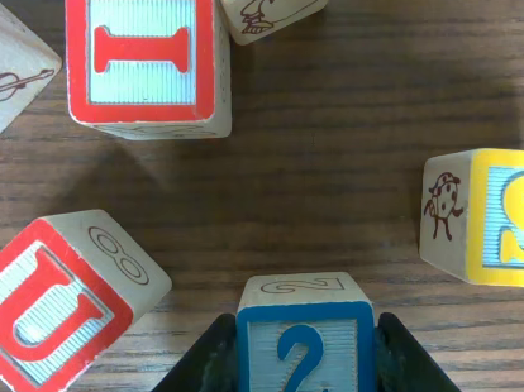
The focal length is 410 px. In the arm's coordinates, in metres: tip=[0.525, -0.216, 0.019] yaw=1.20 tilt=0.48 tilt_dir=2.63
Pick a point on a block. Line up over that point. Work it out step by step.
Block: pixel (72, 282)
Spot straight below the gripper: (294, 339)
Gap right in the image ≈ -0.047 m
Gap up in the image ≈ 0.015 m
Image right, in the arm's axes = (cos(yaw), sin(yaw)) = (cos(1.20), sin(1.20)) = (0.362, 0.932)
Image up, in the arm's axes = (-sin(yaw), cos(yaw)) = (-0.932, 0.362)
Move = gap right × image right + gap up × image up = -0.047 × (0.362, 0.932) + 0.015 × (-0.932, 0.362) = (-0.031, -0.038) m
Target = tip + move = (0.525, -0.216) + (-0.031, -0.038) = (0.494, -0.254) m
Distance to move = √((-0.031)² + (-0.038)²) = 0.049 m
Lined up before moving (within 0.02 m)? 0.049 ≥ 0.02, so no
